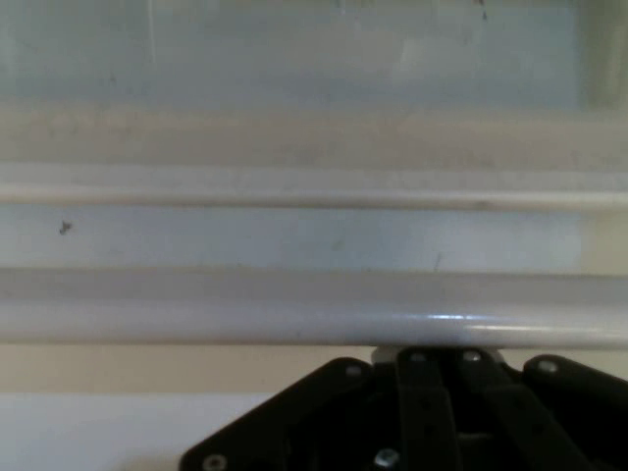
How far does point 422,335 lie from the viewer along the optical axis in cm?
14.4

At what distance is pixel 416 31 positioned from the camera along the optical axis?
32.9 centimetres

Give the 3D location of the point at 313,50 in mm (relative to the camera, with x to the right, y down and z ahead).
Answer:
(-1, -101, 326)

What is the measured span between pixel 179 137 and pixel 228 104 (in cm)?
3.2

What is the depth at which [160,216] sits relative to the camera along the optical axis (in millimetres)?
301

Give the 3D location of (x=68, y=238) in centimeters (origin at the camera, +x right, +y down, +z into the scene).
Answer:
(-12.2, 0.2, 29.7)

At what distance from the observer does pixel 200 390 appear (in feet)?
0.90

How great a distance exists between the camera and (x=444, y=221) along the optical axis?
30.0 cm

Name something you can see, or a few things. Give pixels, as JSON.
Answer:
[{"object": "handle bar", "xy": [295, 319]}]

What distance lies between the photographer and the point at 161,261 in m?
0.29

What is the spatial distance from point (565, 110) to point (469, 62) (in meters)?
0.06

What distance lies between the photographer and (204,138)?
0.31m

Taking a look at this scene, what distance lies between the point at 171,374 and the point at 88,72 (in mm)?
169

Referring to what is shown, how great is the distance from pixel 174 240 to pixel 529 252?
0.18m

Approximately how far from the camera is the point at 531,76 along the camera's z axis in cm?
32.0
